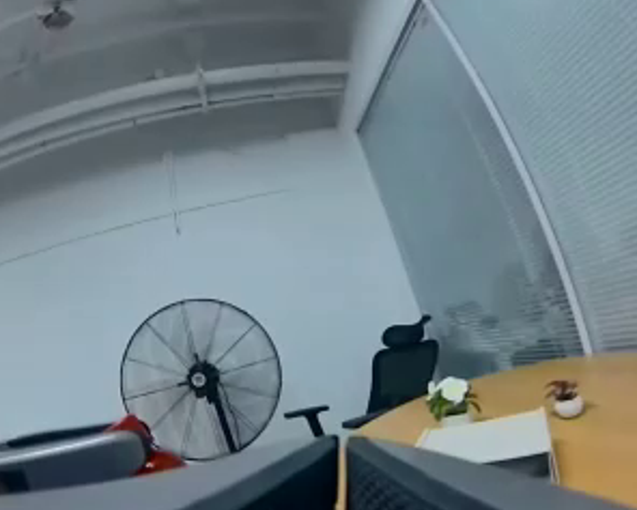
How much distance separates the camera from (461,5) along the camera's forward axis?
103.2 centimetres

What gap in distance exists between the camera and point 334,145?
2.34 meters

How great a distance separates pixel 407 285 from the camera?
2.03 m

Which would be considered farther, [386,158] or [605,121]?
[386,158]

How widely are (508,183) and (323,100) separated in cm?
182.2

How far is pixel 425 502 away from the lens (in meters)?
0.06

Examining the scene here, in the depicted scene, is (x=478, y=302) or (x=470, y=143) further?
(x=478, y=302)

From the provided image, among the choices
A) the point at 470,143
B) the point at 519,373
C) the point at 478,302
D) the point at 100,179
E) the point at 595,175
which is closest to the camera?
the point at 595,175

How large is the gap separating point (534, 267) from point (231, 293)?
165.3 centimetres

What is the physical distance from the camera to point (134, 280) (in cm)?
195.4

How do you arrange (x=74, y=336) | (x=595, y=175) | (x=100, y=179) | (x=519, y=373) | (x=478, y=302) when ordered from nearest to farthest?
(x=595, y=175) < (x=519, y=373) < (x=478, y=302) < (x=74, y=336) < (x=100, y=179)

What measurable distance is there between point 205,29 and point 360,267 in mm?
1989

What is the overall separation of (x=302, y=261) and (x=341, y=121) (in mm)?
1118

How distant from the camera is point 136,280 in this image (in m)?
1.96

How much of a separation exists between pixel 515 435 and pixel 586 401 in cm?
29.9

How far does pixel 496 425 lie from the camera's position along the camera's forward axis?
508 millimetres

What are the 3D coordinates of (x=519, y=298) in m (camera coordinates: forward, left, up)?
(1.140, -0.802, -0.167)

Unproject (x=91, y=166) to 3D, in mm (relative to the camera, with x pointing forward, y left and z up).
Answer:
(2133, 1674, 659)

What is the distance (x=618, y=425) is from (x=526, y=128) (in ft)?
3.09

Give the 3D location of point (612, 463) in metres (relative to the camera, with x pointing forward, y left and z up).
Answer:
(0.325, -0.451, -0.323)

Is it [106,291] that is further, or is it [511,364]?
[106,291]

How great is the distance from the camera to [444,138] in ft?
4.51

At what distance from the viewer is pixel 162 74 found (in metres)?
1.95
